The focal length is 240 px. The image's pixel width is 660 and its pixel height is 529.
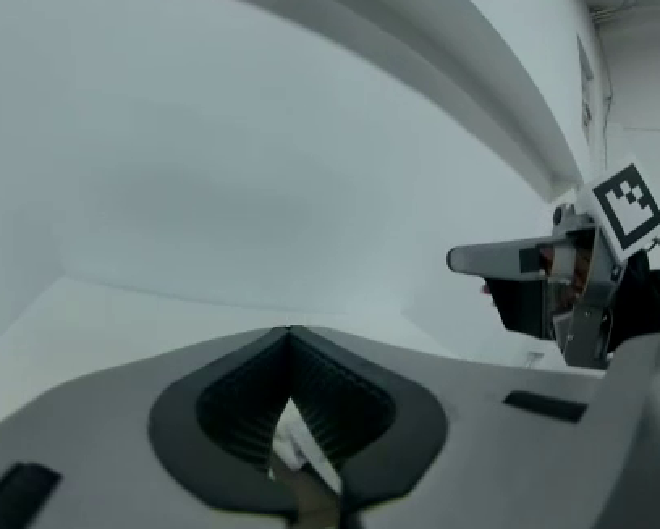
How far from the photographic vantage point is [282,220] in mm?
443

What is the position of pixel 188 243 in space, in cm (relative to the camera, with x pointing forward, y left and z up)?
(37.6, 24.2, 2.9)

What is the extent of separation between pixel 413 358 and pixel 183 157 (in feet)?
1.324

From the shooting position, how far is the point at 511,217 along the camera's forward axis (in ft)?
2.913

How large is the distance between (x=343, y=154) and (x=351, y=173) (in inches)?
1.72

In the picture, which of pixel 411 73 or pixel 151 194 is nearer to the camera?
pixel 151 194

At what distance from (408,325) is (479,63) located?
2.387 ft

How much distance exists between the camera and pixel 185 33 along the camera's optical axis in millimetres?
234

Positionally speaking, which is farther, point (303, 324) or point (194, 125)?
point (303, 324)

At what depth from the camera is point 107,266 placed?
32.1 cm

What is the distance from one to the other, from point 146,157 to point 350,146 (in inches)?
14.89

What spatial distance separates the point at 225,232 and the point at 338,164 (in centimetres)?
25.4

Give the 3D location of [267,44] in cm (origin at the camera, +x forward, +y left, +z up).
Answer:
(30.3, 9.5, 37.7)

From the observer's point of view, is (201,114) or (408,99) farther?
(408,99)

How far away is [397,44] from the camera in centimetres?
41.4

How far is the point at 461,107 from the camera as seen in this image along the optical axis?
22.43 inches

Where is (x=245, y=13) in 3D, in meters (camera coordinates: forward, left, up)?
(0.261, 0.130, 0.423)

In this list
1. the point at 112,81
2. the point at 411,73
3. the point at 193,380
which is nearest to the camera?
the point at 193,380

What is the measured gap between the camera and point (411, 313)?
731 mm

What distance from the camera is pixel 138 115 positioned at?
10.18 inches

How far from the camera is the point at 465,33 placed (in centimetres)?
38.9

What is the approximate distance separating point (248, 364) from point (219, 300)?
0.402 metres

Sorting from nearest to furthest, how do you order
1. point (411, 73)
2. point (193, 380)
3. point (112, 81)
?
point (193, 380) → point (112, 81) → point (411, 73)
